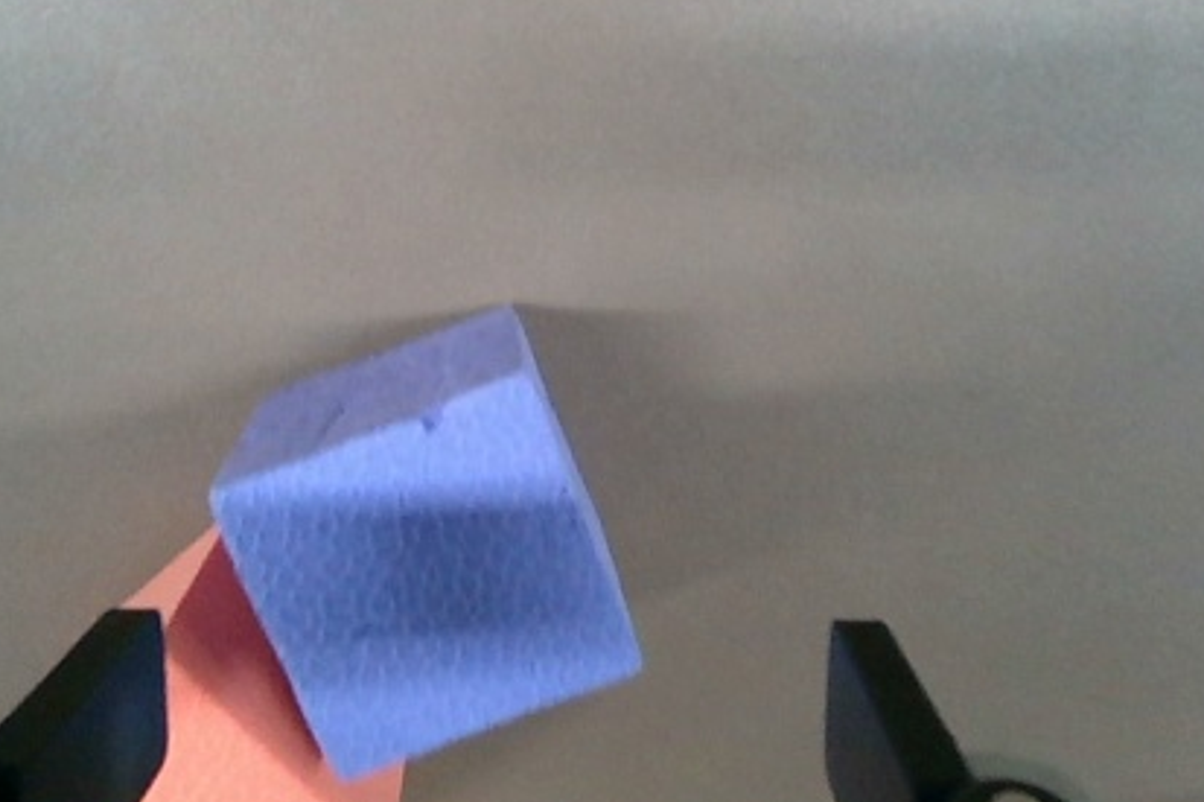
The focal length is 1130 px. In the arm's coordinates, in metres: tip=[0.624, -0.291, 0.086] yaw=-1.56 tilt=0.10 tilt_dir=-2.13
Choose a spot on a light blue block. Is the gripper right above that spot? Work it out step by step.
Light blue block: pixel (400, 503)
Going straight down, the gripper lands at: (494, 590)
Gap right in the picture ≈ -0.016 m
Gap up in the picture ≈ 0.016 m
Picture right, in the arm's axes = (cos(yaw), sin(yaw)) = (cos(-1.56), sin(-1.56)) = (0.011, -1.000)
Picture up, in the arm's axes = (-sin(yaw), cos(yaw)) = (1.000, 0.011)
Move = gap right × picture right + gap up × picture up = -0.016 × (0.011, -1.000) + 0.016 × (1.000, 0.011) = (0.016, 0.016) m
New position = tip + move = (0.624, -0.291) + (0.016, 0.016) = (0.640, -0.275) m
Distance to move = √(0.016² + 0.016²) = 0.023 m
Lined up (within 0.02 m)? 0.023 ≥ 0.02, so no
